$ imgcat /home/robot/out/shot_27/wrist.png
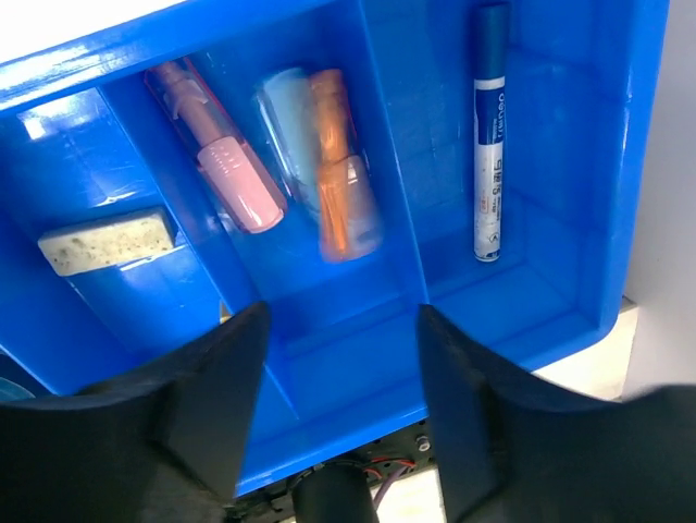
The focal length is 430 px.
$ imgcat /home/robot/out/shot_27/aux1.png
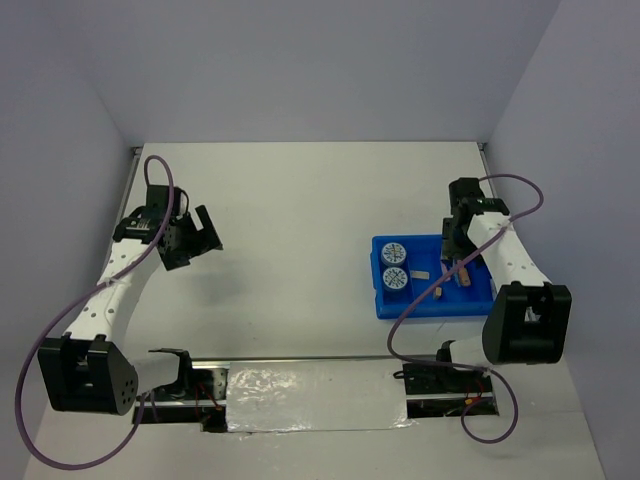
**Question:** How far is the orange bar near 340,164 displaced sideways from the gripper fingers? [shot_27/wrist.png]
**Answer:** 0.3 centimetres left

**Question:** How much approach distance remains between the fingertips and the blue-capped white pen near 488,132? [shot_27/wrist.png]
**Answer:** 10.7 centimetres

